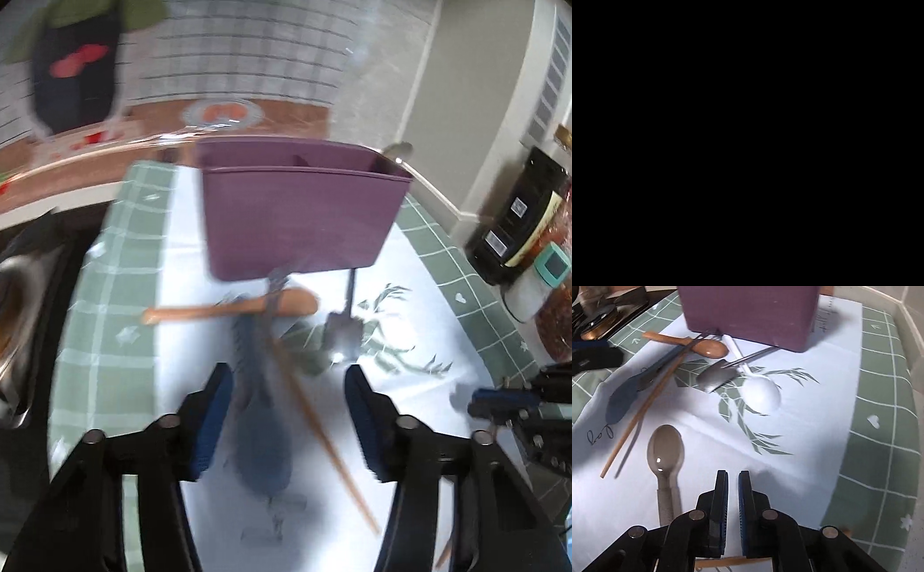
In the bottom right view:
**Question:** Which object, the purple utensil holder at (x=751, y=301) or the wooden spoon at (x=702, y=346), has more distance to the camera?
[1] the purple utensil holder
[2] the wooden spoon
**Answer:** [2] the wooden spoon

**Question:** I wonder if the grey-brown spoon at (x=666, y=458) is further away from the camera than the metal spoon at (x=718, y=376).
[1] No
[2] Yes
**Answer:** [1] No

**Question:** depth of the spot at (x=834, y=503)
[1] 5 in
[2] 3 in
**Answer:** [1] 5 in

**Question:** depth from camera for the white spoon at (x=760, y=396)
[1] 8 in
[2] 12 in
[3] 5 in
[4] 20 in
**Answer:** [1] 8 in

